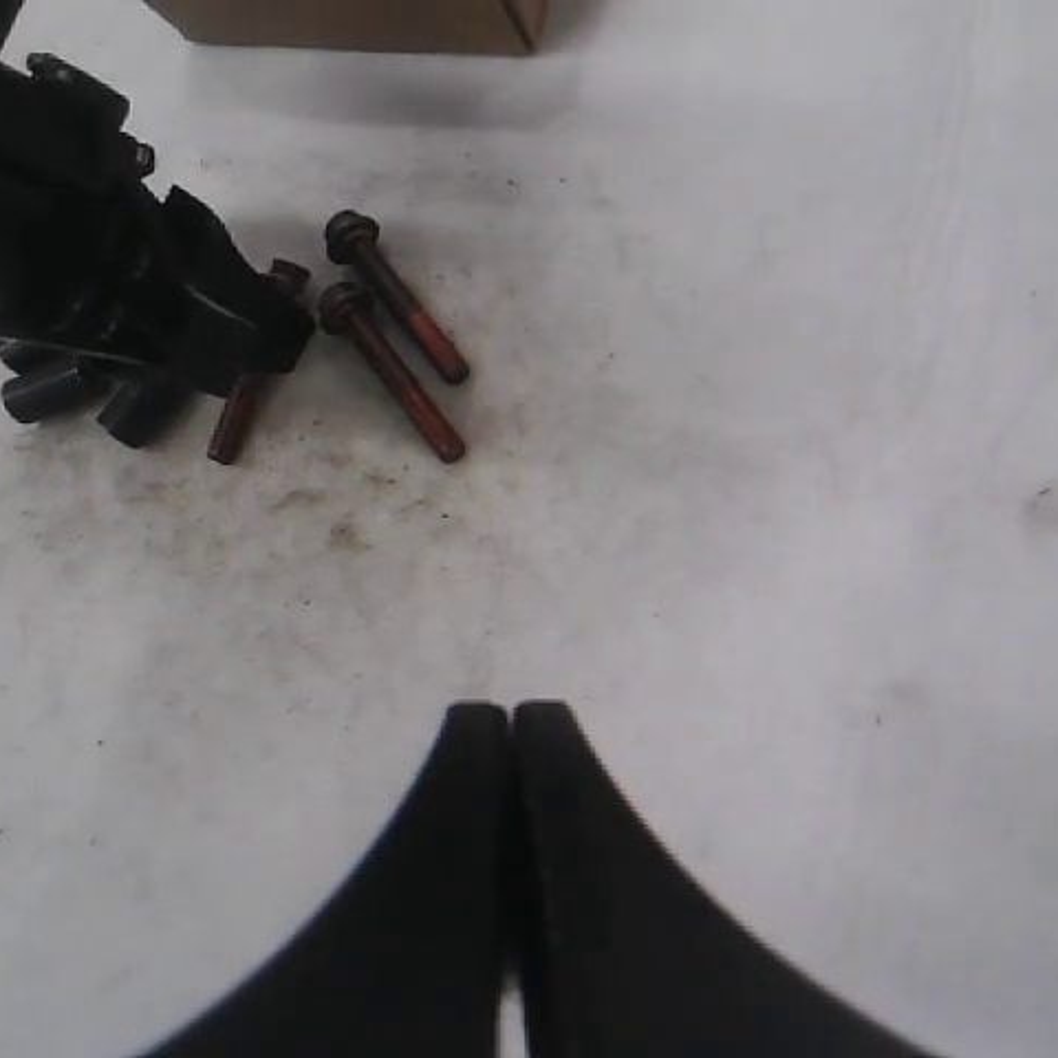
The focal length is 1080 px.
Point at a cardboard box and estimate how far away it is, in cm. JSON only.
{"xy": [391, 34], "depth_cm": 38.9}
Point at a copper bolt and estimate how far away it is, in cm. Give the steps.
Position in the image: (347, 307)
Opposite edges: (328, 290), (462, 439)
Size in pixels = √((462 − 328)² + (439 − 290)²) = 200 px
True size ≈ 6.9 cm
Distance from the camera = focal length × true size ÷ size in pixels = 1080 × 6.9 ÷ 200 = 37.3 cm
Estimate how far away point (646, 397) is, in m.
0.339
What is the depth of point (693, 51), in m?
0.364
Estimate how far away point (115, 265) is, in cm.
29.2
